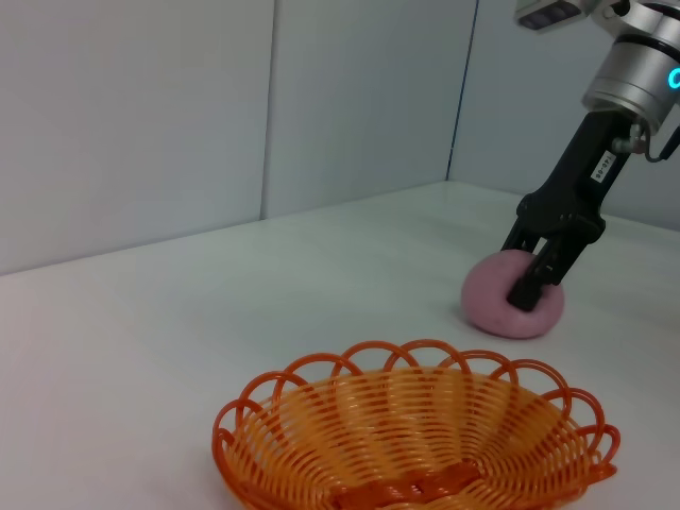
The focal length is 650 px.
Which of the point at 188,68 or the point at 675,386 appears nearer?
the point at 675,386

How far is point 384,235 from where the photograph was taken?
0.64 meters

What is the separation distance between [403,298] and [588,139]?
6.69 inches

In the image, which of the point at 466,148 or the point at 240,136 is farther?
the point at 466,148

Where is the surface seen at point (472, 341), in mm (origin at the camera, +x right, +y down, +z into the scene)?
(93, 56, 432)

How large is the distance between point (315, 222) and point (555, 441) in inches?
16.01

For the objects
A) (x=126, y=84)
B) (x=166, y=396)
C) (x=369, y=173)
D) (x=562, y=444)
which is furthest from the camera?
(x=369, y=173)

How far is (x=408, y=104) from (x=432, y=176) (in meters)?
0.13

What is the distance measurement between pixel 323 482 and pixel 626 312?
0.34 meters

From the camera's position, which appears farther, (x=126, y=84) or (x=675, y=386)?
(x=126, y=84)

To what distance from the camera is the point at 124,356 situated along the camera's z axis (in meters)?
0.37

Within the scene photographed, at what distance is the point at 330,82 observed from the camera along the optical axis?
668 mm

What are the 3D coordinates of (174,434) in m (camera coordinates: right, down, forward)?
(-0.074, 0.083, 0.306)

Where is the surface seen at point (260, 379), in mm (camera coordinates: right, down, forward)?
(-31, 53, 279)

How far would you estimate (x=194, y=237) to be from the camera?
1.894ft

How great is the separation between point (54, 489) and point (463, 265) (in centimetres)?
40.1

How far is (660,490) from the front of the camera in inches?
11.89

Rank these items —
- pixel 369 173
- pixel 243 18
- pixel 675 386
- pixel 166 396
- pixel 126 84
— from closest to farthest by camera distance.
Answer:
pixel 166 396
pixel 675 386
pixel 126 84
pixel 243 18
pixel 369 173

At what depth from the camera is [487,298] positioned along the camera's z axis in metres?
0.44

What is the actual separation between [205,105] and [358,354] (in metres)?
0.27

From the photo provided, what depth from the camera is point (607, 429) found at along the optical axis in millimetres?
288

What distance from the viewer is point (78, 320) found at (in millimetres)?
406

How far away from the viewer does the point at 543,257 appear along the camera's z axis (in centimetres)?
42.4
